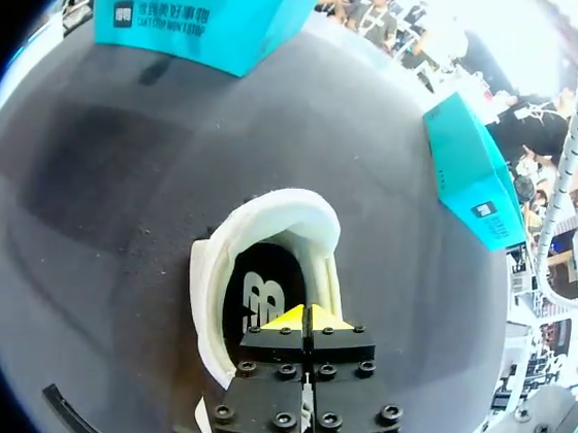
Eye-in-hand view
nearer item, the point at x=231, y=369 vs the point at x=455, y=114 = point at x=231, y=369
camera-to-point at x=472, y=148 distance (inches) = 11.7
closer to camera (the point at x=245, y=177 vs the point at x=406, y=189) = point at x=245, y=177
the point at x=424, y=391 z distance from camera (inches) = 8.3
